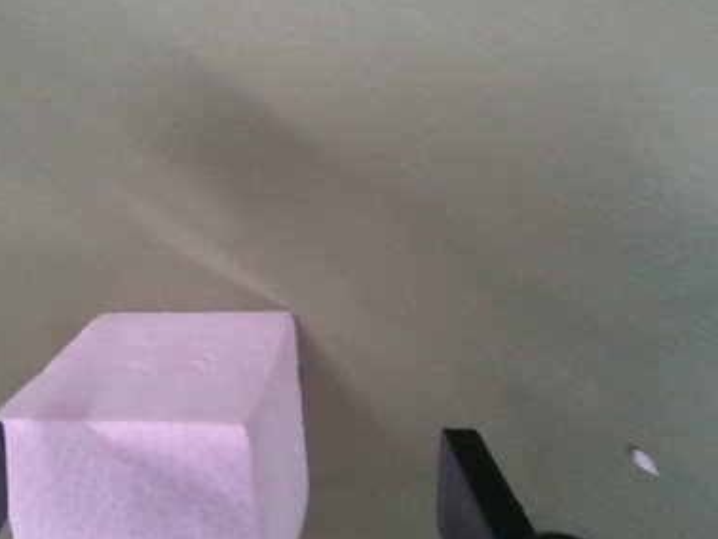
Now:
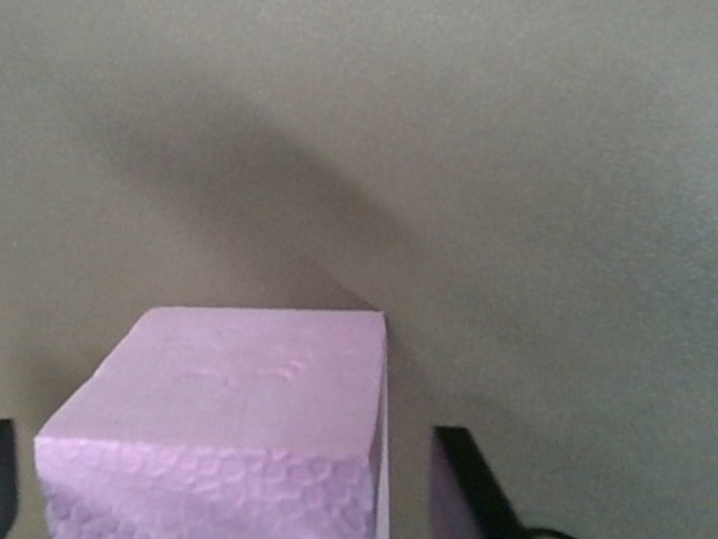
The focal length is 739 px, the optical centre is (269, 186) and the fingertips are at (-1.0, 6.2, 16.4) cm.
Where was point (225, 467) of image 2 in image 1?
[139, 438]
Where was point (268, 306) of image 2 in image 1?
[197, 310]
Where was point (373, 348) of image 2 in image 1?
[275, 341]
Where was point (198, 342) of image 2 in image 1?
[133, 341]
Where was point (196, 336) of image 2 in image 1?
[133, 337]
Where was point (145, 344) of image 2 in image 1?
[90, 344]
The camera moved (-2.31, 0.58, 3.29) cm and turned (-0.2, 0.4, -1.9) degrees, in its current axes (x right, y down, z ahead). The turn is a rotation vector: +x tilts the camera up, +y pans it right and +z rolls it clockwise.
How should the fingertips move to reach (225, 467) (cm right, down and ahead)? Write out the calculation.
In image 1: (139, 438)
Lens distortion: small
Without the rotation = (139, 438) rotated by (0.2, -0.4, 1.9) degrees = (126, 431)
Shift in x = 126 - 225 = -99 px
Pixels from centre = 126 - 269 = -143 px
Depth = (focal length * move right - pixels from centre * move ahead) / shift = (739 * (-2.31) - (-143) * 3.29) / (-99) = (-1707.09 - (-470.47)) / (-99) = -1236.62 / (-99) = 12.5 cm
Right of the camera = (x - centre x) * depth / focal length = (225 - 269) * 12.5 / 739 = -0.7 cm
Down from the camera = (y - centre y) * depth / focal length = (467 - 186) * 12.5 / 739 = 4.8 cm
Offset = (right, down, depth) - fingertips = (-0.7, 4.8, 12.5) - (-1.0, 6.2, 16.4) = (0.3, -1.4, -3.9) cm
Is that point where the fingertips would close? maybe
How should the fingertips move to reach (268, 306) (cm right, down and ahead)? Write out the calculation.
In image 1: (197, 310)
Lens distortion: small
Without the rotation = (197, 310) rotated by (0.2, -0.4, 1.9) degrees = (188, 305)
Shift in x = 188 - 268 = -80 px
Pixels from centre = 188 - 269 = -81 px
Depth = (focal length * move right - pixels from centre * move ahead) / shift = (739 * (-2.31) - (-81) * 3.29) / (-80) = (-1707.09 - (-266.49)) / (-80) = -1440.6 / (-80) = 18.0 cm
Right of the camera = (x - centre x) * depth / focal length = (268 - 269) * 18.0 / 739 = 0.0 cm
Down from the camera = (y - centre y) * depth / focal length = (306 - 186) * 18.0 / 739 = 2.9 cm
Offset = (right, down, depth) - fingertips = (0.0, 2.9, 18.0) - (-1.0, 6.2, 16.4) = (1.0, -3.3, 1.6) cm
Is that point where the fingertips would close? no
